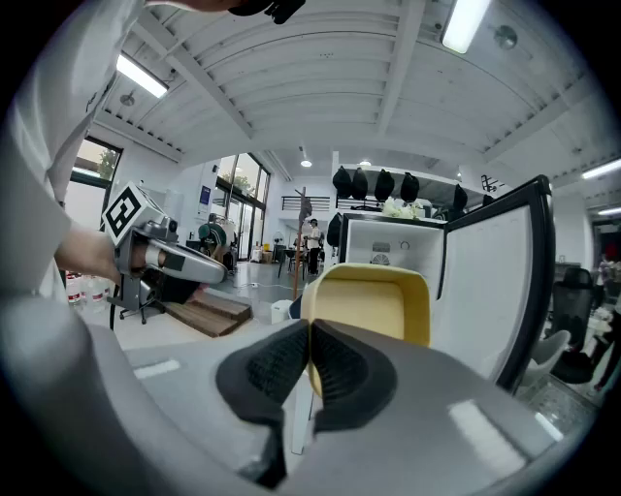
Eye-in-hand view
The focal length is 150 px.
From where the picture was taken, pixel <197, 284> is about 167 mm away.
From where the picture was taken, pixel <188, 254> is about 152 mm away.
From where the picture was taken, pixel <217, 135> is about 1830 mm away.
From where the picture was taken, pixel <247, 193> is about 5110 mm away.
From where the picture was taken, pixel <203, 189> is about 3079 mm away.
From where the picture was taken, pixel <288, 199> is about 5966 mm away.
